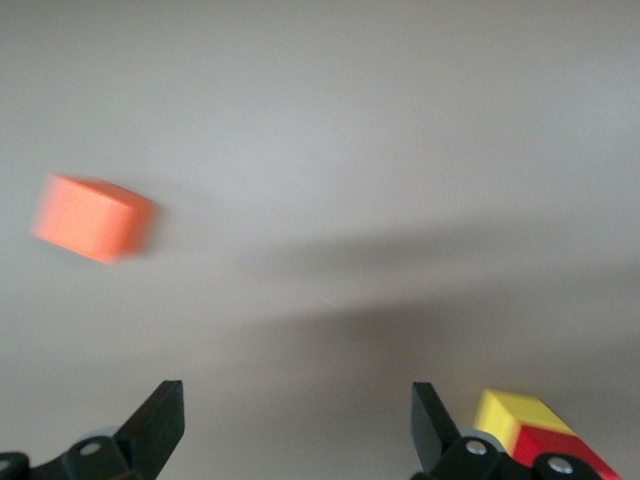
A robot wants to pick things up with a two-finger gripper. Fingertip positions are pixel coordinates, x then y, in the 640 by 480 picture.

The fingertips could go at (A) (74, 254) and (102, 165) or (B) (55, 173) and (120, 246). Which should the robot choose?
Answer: A

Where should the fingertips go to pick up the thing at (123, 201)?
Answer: [[104, 265], [121, 173]]

